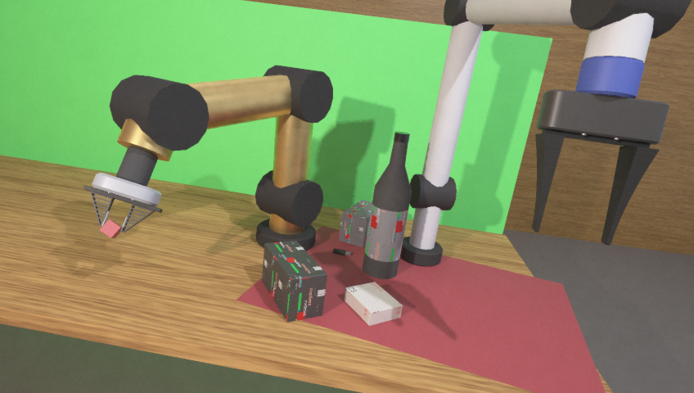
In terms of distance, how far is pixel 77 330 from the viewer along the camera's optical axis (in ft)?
2.017

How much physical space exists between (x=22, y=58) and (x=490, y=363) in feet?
5.179

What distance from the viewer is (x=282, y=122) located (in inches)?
33.76

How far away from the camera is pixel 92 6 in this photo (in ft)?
4.053

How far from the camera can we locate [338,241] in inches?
39.94

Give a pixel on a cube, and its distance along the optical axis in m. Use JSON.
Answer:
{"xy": [111, 228], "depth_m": 0.625}

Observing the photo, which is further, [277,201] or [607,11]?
[277,201]

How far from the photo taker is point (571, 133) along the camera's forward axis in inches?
18.91

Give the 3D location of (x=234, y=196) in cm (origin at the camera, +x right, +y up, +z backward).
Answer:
(-33.8, -0.1, -123.7)

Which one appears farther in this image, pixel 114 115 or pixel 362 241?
pixel 362 241

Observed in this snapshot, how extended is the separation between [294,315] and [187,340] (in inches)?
6.47

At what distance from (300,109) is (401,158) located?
0.723 ft

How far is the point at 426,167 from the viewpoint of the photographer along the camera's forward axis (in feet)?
2.970

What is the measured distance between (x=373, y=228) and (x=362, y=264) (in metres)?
0.098

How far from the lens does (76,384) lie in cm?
134.6

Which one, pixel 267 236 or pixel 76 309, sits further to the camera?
pixel 267 236

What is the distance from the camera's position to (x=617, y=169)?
0.493m

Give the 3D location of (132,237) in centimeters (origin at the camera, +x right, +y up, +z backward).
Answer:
(-46.5, -9.0, -89.6)

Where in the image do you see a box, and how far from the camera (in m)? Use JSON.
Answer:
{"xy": [372, 303], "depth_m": 0.716}
